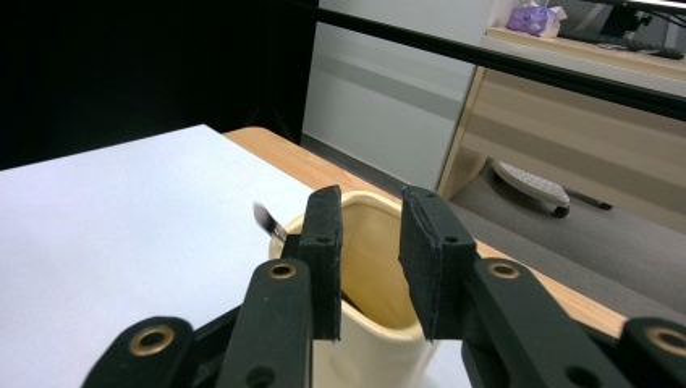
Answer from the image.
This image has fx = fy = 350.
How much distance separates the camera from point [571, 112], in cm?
Approx. 109.8 cm.
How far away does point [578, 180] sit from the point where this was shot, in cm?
Approx. 116.5 cm.
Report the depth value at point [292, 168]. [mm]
Approx. 476 mm.
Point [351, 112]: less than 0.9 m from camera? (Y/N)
N.
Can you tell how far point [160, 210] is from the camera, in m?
Approx. 0.334 m.
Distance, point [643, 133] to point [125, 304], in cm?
Approx. 130.3 cm.
